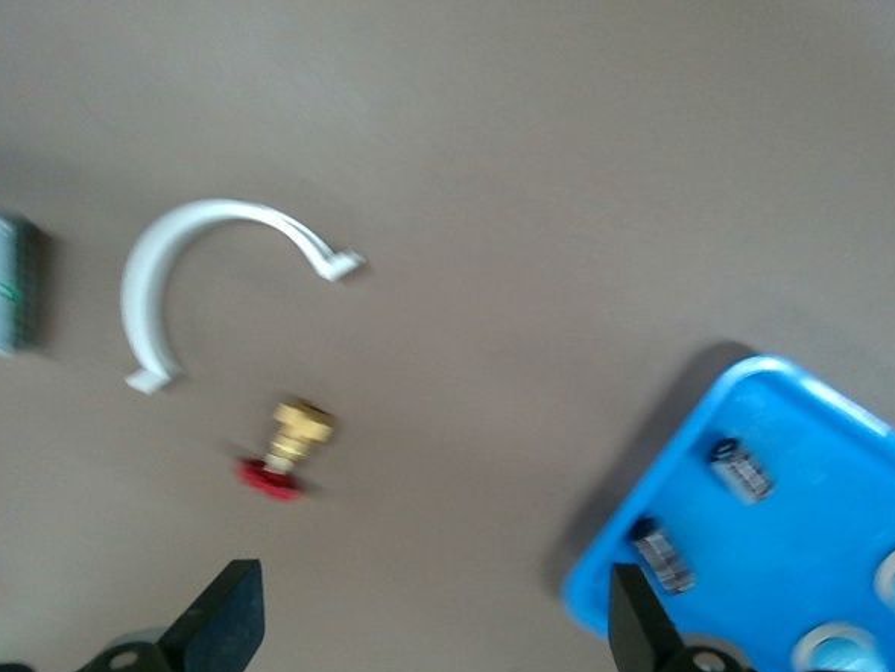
the white curved clamp L/R ... Left.
the dark banded capacitor seen at (733,462) horizontal offset from tool tip ... 209mm to the right.
Fingers up or down in cam image for the white curved clamp ... Up.
distance camera to the white curved clamp ... 432mm.
